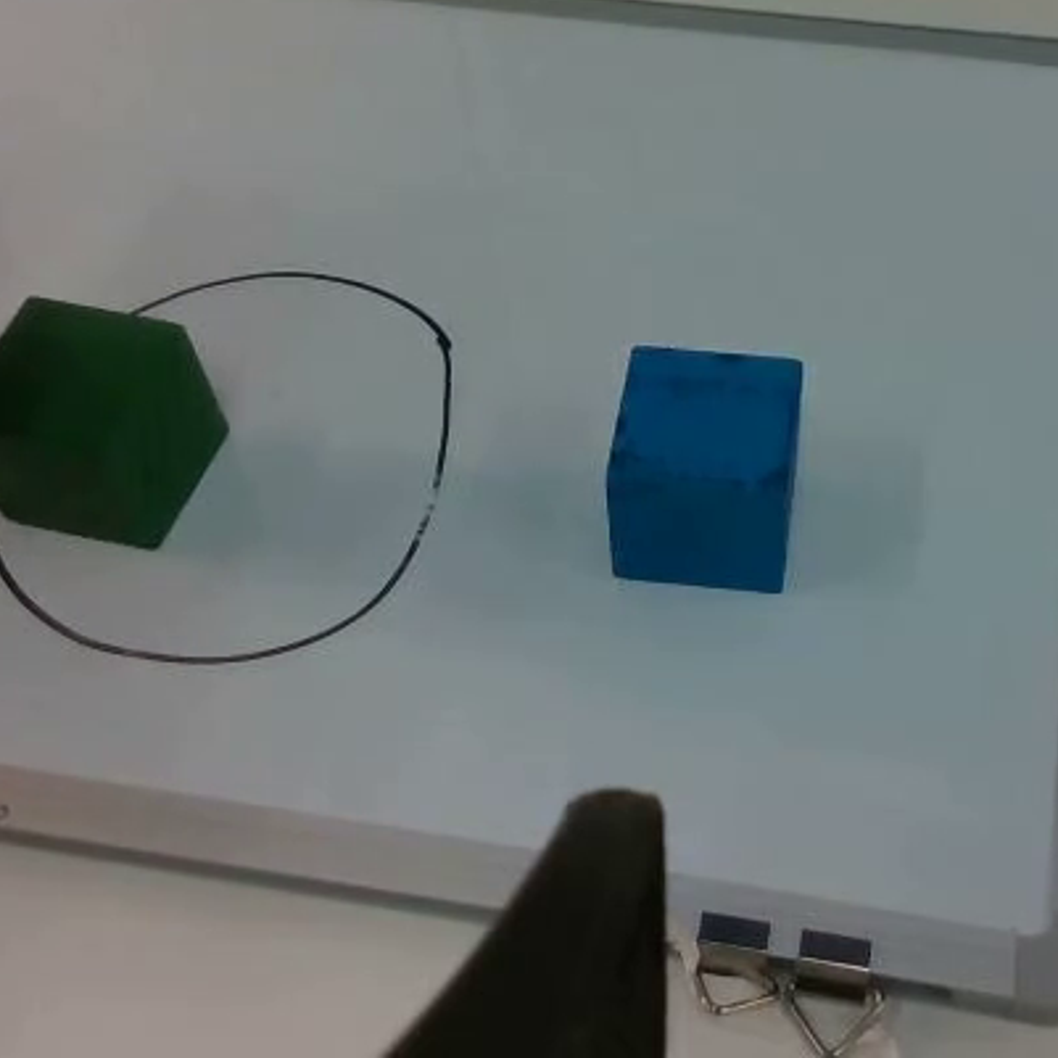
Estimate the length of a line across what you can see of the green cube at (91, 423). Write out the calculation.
Real size ~ 7.3 cm
Endpoints: (29, 526), (154, 321)
Size in the image = sqrt((154 - 29)**2 + (526 - 321)**2) = 240 px
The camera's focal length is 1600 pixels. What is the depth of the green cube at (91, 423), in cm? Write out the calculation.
Depth = focal length * real size / size in the image = 1600 * 7.3 / 240 = 48.7 cm
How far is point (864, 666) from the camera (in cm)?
45.4
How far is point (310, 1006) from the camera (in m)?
0.396
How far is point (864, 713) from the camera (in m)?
0.444
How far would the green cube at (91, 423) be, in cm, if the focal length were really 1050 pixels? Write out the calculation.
Depth = focal length * real size / size in the image = 1050 * 7.3 / 240 = 31.9 cm
